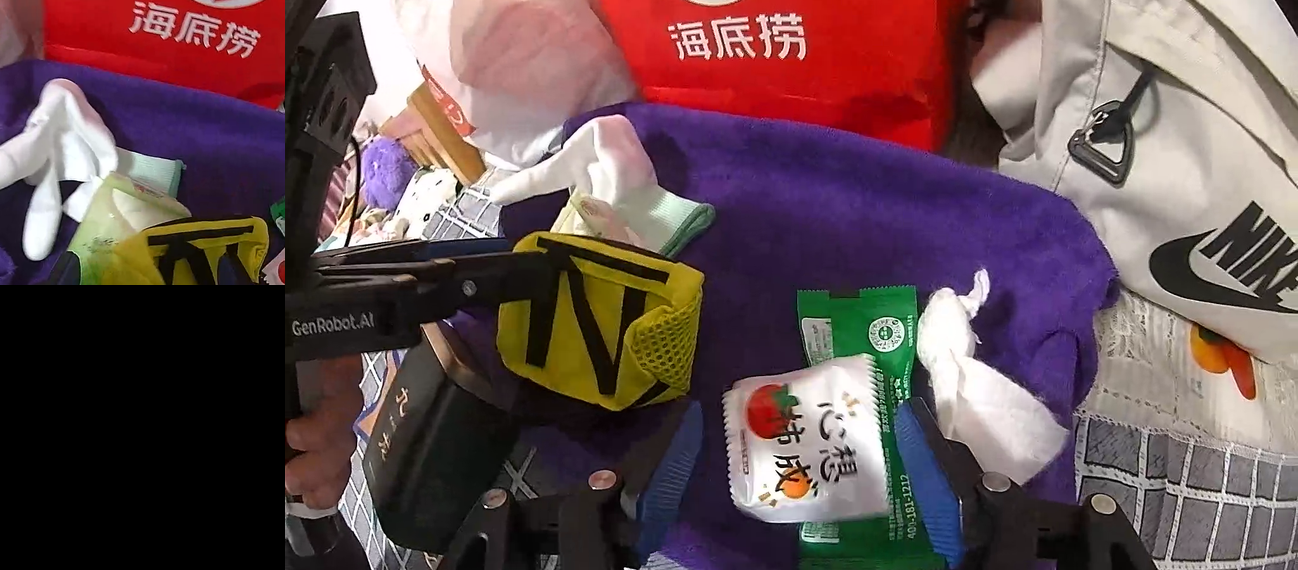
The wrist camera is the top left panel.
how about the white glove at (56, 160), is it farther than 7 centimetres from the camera yes
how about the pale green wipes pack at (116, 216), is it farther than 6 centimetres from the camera yes
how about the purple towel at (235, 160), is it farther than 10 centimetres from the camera yes
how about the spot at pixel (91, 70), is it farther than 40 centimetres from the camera no
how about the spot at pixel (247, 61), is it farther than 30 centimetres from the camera no
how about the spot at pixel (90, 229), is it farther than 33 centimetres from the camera no
